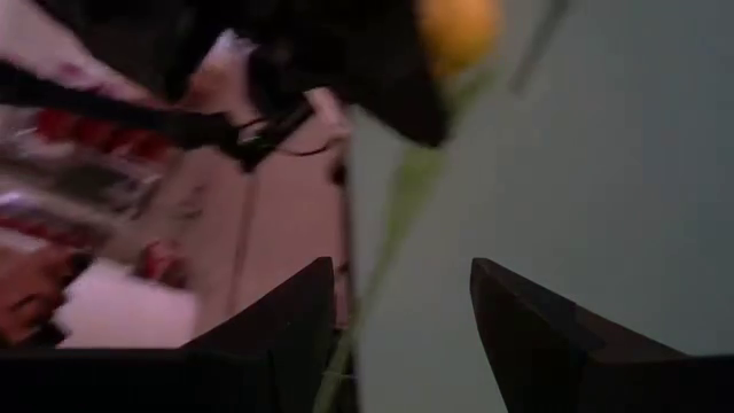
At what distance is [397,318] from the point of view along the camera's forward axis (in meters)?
0.325

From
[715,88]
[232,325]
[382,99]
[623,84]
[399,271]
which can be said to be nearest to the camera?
[232,325]

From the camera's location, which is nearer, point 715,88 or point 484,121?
point 715,88

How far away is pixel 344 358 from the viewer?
33.5cm

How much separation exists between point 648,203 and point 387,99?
190mm

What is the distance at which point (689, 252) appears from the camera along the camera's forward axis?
0.673 feet

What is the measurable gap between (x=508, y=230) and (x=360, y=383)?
0.591 feet

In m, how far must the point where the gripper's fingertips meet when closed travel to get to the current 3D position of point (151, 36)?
0.109

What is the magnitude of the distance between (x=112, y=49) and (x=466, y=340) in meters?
0.263

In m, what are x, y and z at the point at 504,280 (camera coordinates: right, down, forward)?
(0.032, 0.017, 0.089)

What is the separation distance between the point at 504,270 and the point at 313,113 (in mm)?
567

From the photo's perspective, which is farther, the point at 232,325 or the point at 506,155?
the point at 506,155

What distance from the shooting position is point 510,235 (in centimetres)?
28.4

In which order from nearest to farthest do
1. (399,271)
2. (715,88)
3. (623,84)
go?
(715,88) < (623,84) < (399,271)

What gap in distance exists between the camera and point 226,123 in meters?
0.672

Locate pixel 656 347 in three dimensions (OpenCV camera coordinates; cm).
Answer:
(4.7, 2.3, 6.0)

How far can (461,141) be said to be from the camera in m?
0.359

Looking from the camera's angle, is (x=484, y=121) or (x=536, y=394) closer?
(x=536, y=394)

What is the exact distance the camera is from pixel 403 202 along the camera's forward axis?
38.0cm

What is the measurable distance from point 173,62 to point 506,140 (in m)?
0.268

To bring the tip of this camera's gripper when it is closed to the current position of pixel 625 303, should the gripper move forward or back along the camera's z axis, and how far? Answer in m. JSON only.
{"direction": "forward", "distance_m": 0.107}

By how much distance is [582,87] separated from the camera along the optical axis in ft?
0.968

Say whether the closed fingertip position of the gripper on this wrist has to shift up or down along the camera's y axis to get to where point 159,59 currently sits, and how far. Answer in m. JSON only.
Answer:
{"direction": "up", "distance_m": 0.069}

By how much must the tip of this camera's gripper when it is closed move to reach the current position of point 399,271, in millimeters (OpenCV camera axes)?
(16, 40, 236)

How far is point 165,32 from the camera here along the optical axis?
12.0 centimetres

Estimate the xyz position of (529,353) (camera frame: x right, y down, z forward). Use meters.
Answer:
(0.032, 0.030, 0.075)

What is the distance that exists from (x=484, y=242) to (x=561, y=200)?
0.211ft
